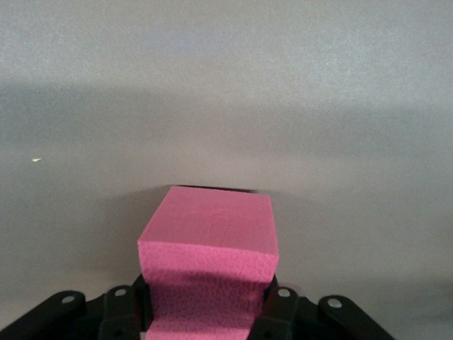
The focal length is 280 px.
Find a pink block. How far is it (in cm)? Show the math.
Pixel: (208, 249)
Edge pixels: (140, 263), (277, 263)
Size in pixels = 277 − 140 = 137 px
Actual size ≈ 5.8 cm
Depth = focal length × actual size ÷ size in pixels = 280 × 5.8 ÷ 137 = 11.9 cm
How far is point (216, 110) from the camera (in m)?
0.16
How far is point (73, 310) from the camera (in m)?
0.10
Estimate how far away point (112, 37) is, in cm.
14.6
